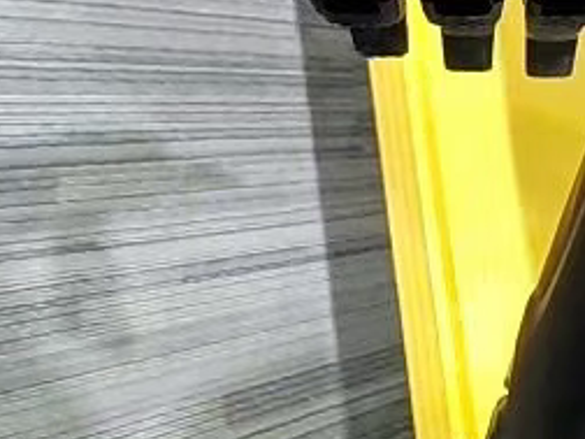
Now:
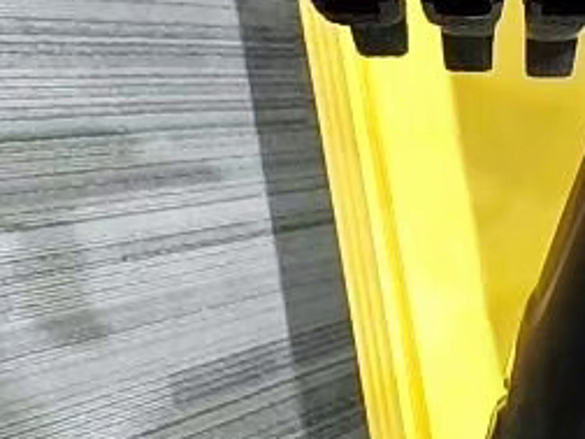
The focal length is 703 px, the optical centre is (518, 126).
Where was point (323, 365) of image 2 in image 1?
[373, 391]
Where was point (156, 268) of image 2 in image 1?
[215, 290]
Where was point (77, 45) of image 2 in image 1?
[150, 72]
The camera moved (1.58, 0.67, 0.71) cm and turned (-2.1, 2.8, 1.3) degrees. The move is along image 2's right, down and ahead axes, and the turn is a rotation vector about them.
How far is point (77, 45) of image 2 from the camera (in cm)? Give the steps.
Match in image 1: (150, 72)
Lens distortion: small
With the camera's turn undone = (150, 72) rotated by (2.1, -2.8, -1.3) degrees = (102, 53)
Disparity in x = 102 - 77 = 25 px
Pixels from centre = 102 - 518 = -416 px
Depth = (focal length × move right - pixels from centre × move ahead) / disparity = (703 × 1.58 - (-416) × 0.71) / 25 = (1110.74 - (-295.36)) / 25 = 1406.1 / 25 = 56.2 cm
